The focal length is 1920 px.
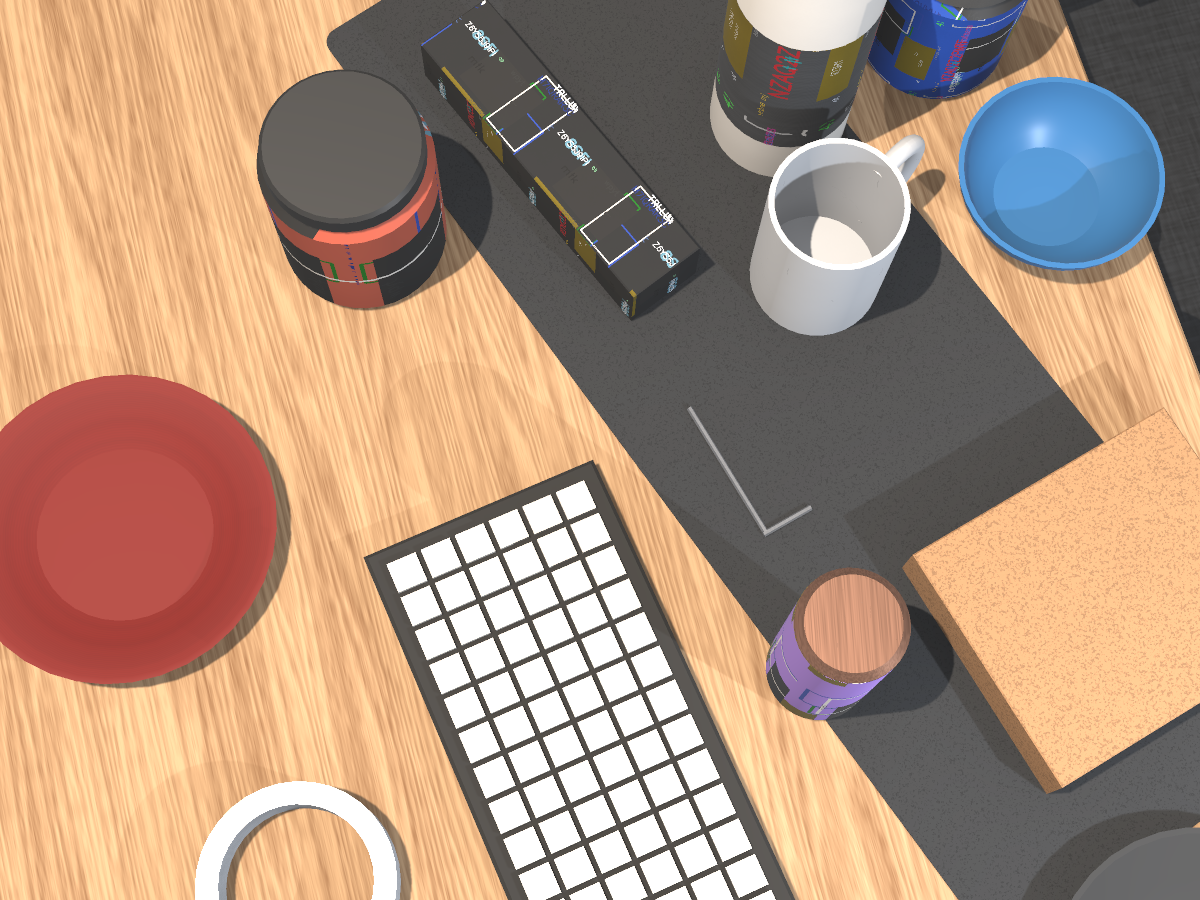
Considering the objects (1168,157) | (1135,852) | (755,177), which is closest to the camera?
(1135,852)

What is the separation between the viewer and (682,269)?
102.5 cm

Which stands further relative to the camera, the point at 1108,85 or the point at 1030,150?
the point at 1108,85

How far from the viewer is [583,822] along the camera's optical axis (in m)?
0.954

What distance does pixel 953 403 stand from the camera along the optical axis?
1033mm

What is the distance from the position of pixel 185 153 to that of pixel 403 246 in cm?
16.9

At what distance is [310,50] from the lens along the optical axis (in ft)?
3.551

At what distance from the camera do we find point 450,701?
969 mm

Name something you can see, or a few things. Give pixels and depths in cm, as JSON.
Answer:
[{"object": "plate", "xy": [128, 528], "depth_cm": 100.3}, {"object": "jar", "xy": [352, 188], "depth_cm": 93.2}]

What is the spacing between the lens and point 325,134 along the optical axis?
0.940 meters

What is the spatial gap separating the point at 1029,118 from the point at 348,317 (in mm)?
391

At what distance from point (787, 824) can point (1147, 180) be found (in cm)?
39.8

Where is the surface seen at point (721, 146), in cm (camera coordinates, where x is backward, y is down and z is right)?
(-106.8, -16.9, 6.8)

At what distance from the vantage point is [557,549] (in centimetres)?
99.1

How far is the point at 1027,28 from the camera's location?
1094 mm

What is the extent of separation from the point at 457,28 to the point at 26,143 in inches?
9.78

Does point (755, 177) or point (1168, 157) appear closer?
point (755, 177)

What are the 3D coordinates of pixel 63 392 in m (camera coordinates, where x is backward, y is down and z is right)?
(-1.003, -0.030, -0.280)
